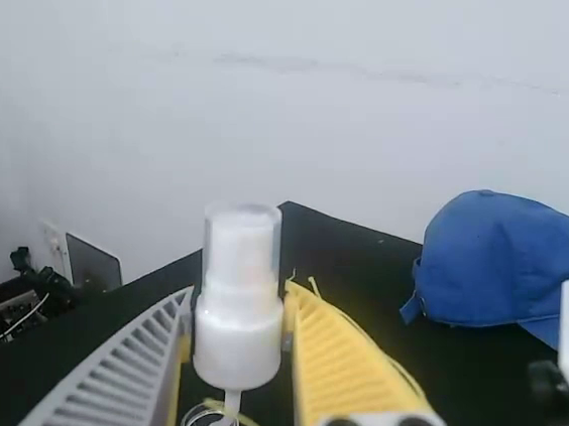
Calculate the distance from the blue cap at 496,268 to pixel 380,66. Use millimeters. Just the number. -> 333
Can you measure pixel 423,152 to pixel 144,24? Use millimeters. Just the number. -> 588
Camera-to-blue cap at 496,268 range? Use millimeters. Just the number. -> 467
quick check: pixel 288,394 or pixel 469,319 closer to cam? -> pixel 288,394
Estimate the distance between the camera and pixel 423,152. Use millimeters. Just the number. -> 670
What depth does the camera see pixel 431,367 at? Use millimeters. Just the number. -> 443
